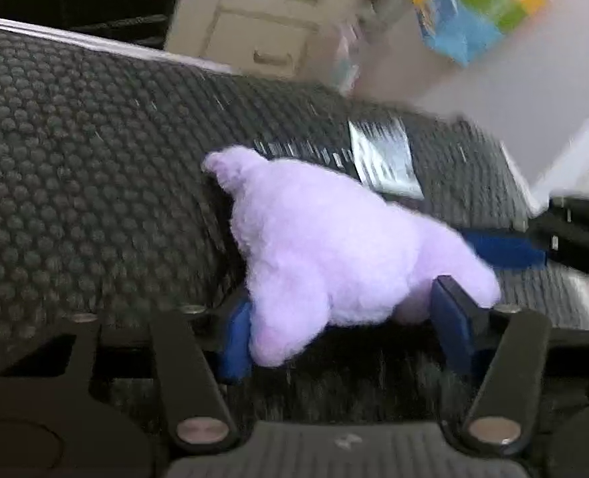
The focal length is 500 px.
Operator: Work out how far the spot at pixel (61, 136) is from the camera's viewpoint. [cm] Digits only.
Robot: 19.2
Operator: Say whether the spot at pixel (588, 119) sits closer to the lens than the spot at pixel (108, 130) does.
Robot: no
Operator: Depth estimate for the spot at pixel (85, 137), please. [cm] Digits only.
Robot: 19.8
